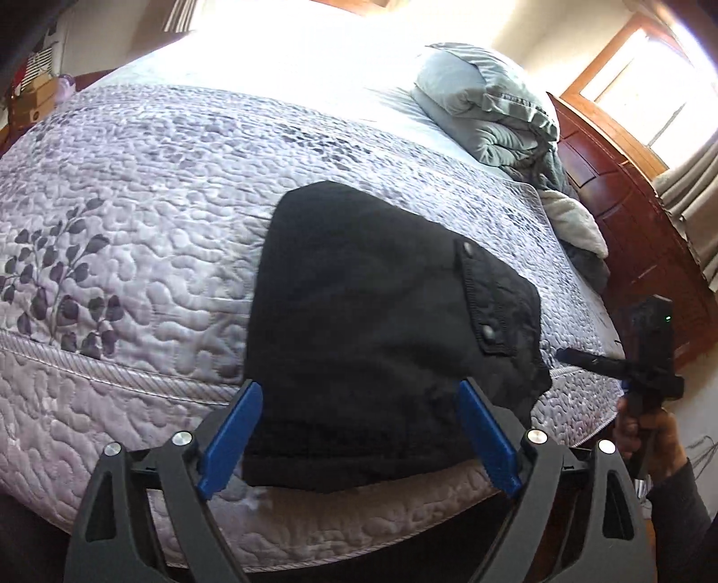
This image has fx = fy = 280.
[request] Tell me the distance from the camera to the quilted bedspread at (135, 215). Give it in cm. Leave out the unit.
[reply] 19.5
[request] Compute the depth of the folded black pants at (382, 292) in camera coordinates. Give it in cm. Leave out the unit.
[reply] 18.2
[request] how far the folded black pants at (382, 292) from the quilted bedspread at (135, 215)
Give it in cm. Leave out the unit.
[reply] 25.0
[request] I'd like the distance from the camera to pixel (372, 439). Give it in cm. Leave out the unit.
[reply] 13.7
